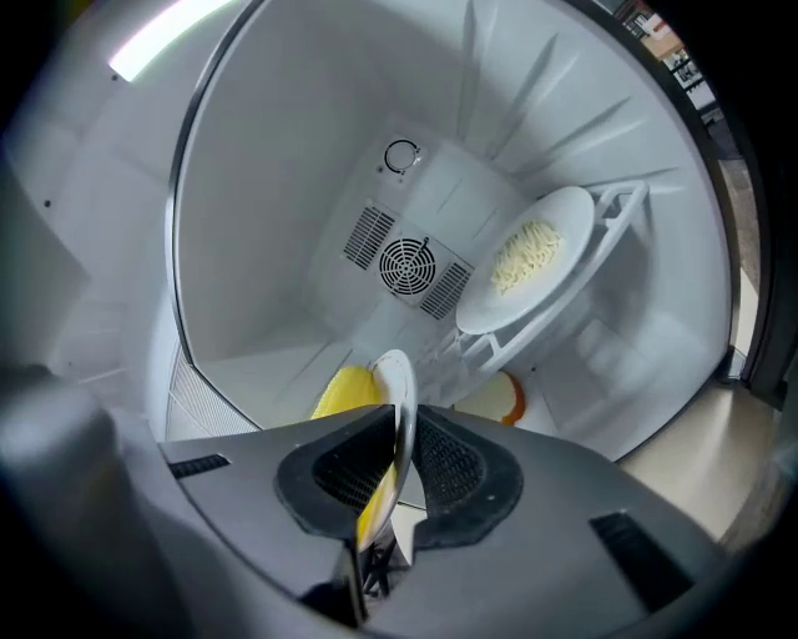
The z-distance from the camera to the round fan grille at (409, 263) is 24.8 centimeters.
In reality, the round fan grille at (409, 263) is 7.8 centimeters wide.
